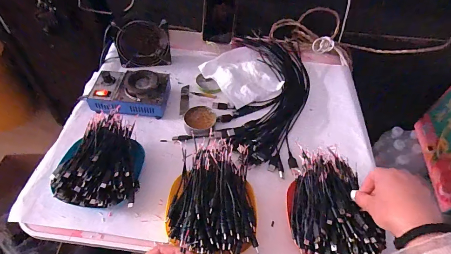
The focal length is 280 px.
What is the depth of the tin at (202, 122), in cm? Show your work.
Edge pixels: (183, 120), (216, 120)
Physical size ≈ 6.7 cm
Apparent size = 216 − 183 = 33 px
Distance = focal length × physical size / apparent size = 280 × 6.7 / 33 = 56.8 cm
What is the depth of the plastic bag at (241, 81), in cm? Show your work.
Edge pixels: (223, 52), (266, 100)
Physical size ≈ 14.9 cm
Apparent size = √((266 − 223)² + (100 − 52)²) = 64 px
Distance = focal length × physical size / apparent size = 280 × 14.9 / 64 = 65.2 cm
